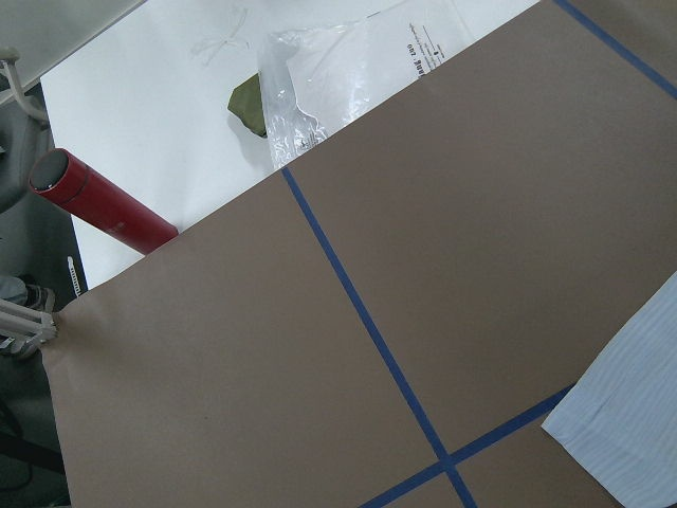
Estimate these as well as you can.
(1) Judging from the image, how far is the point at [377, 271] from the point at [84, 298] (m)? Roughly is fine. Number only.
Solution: 0.41
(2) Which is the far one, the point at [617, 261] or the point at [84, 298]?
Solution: point at [84, 298]
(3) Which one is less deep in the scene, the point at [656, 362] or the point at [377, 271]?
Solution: point at [656, 362]
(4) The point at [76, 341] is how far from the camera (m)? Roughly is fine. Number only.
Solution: 0.65
